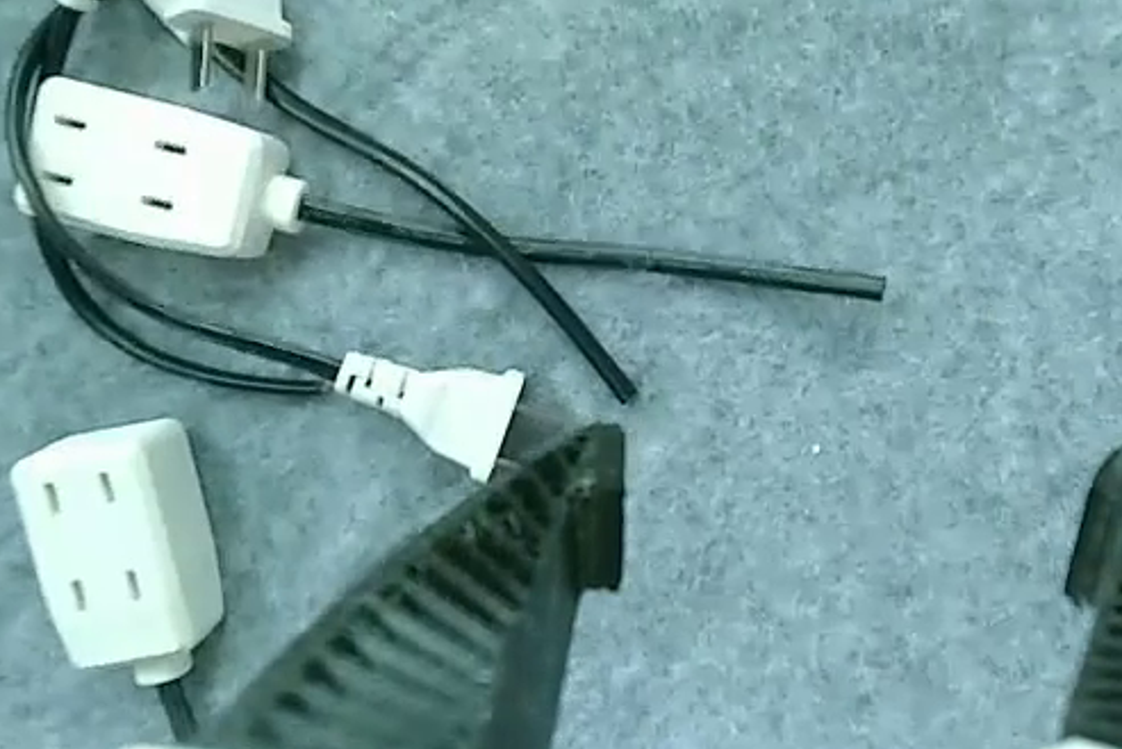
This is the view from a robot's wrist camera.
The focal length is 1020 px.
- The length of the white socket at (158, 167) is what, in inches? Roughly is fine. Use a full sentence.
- Along its longest axis, the white socket at (158, 167) measures 2 inches.
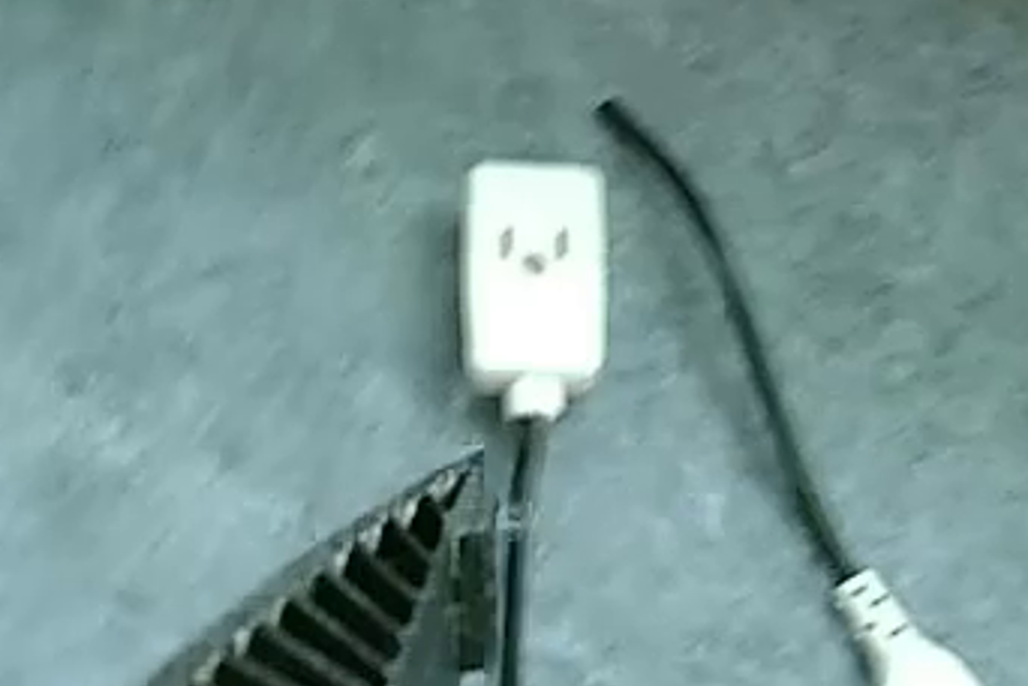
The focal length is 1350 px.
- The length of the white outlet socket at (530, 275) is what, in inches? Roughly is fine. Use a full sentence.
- Along its longest axis, the white outlet socket at (530, 275) measures 2 inches.
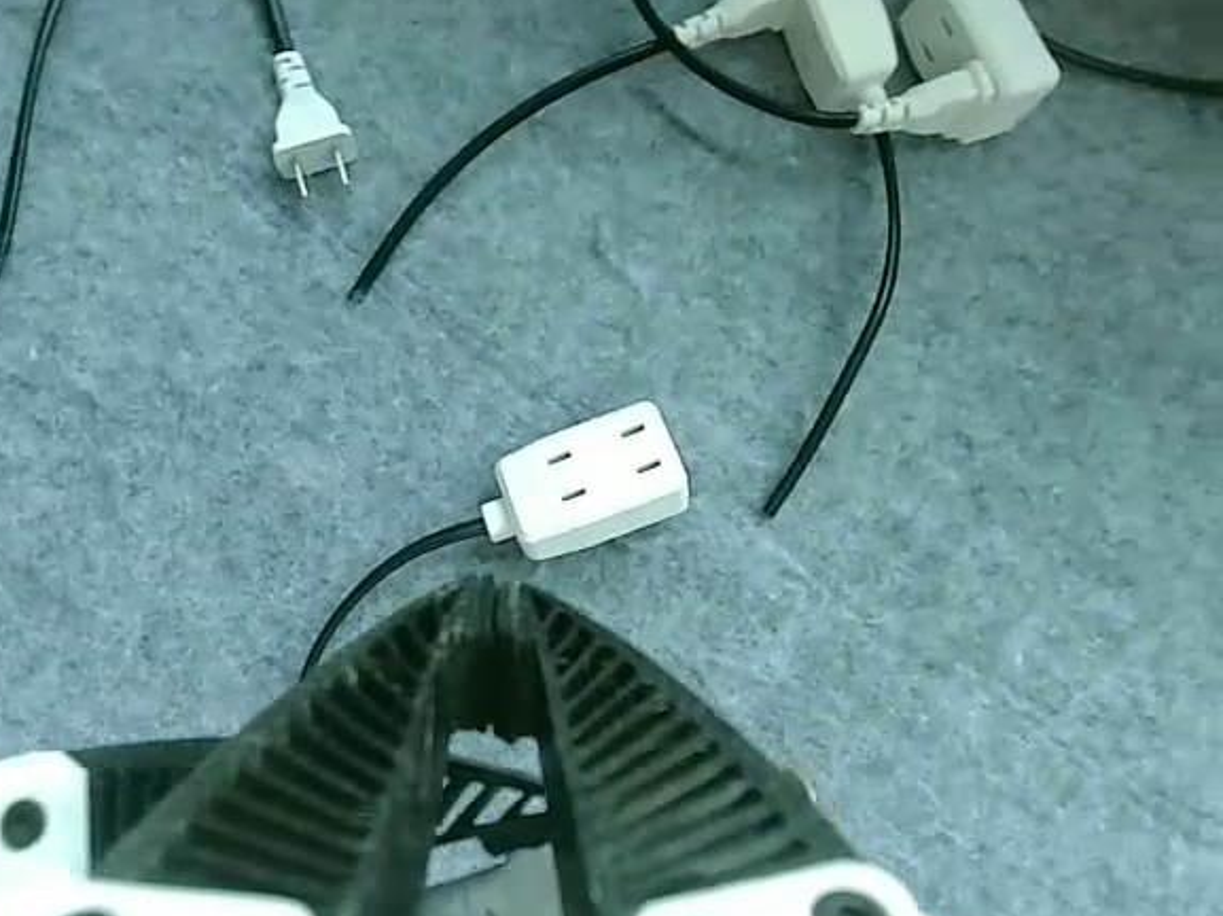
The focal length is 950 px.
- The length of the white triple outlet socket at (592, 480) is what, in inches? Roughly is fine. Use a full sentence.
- Along its longest axis, the white triple outlet socket at (592, 480) measures 2 inches.
